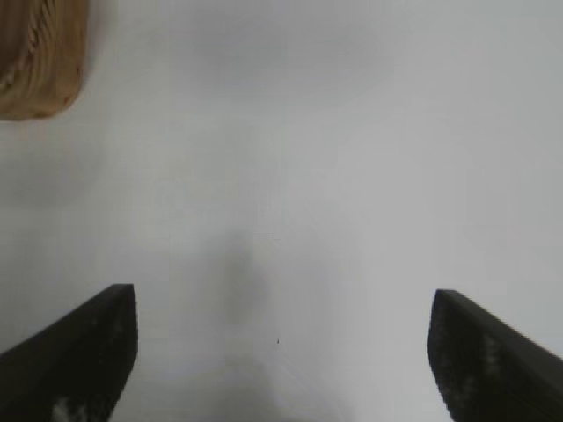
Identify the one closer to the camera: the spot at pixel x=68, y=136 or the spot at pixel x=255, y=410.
the spot at pixel x=255, y=410
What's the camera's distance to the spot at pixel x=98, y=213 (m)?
0.324 m
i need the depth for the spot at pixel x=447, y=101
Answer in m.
0.341 m
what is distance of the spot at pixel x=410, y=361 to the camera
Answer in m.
0.294 m
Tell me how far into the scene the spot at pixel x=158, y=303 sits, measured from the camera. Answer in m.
0.306 m
